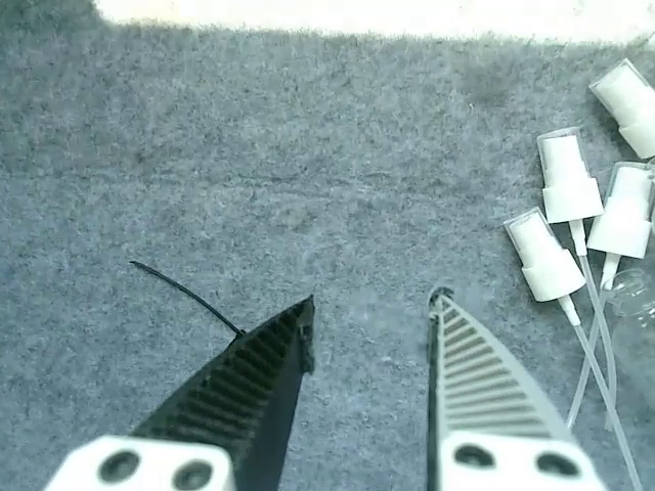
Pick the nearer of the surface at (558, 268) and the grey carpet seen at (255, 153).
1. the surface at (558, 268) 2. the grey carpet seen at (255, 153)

1. the surface at (558, 268)

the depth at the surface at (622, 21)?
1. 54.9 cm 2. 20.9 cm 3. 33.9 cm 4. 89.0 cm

2. 20.9 cm

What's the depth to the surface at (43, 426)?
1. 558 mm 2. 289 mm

2. 289 mm

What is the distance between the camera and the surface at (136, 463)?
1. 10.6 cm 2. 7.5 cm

2. 7.5 cm

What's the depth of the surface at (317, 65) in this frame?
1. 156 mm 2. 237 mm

2. 237 mm

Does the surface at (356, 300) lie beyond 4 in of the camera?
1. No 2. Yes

2. Yes

